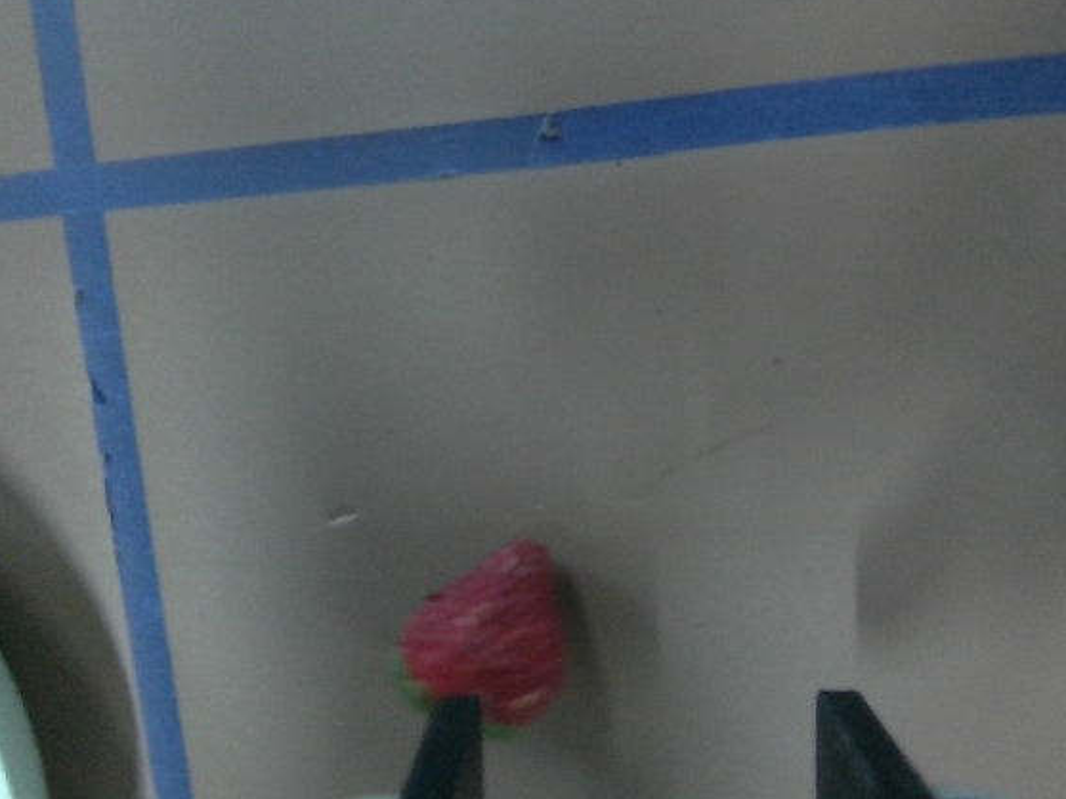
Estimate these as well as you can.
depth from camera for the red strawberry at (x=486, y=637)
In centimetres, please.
17.4 centimetres
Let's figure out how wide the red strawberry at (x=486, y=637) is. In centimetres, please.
3.2 centimetres
